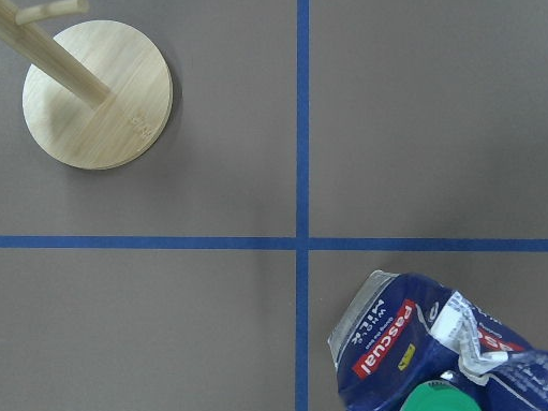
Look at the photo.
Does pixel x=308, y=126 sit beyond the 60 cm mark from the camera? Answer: no
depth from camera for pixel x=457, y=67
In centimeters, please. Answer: 40.8 cm
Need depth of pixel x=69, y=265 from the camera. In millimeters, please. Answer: 414 mm
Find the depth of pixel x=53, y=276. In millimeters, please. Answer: 414 mm
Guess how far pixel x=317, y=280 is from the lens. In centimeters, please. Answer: 39.8 cm
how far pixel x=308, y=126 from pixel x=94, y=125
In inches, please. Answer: 6.9 in
